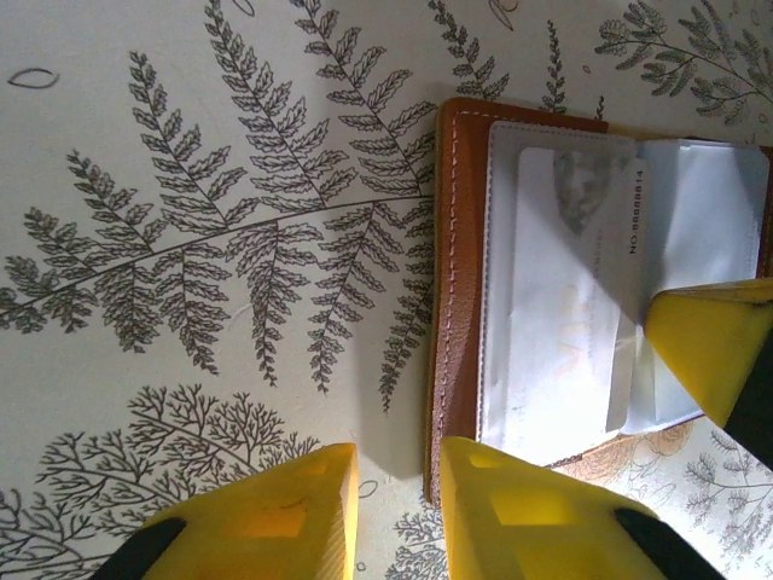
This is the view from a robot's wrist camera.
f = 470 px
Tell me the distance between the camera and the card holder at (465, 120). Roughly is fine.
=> Approximately 11 cm.
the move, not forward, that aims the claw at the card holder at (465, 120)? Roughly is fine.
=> About 2 cm to the right and 6 cm up.
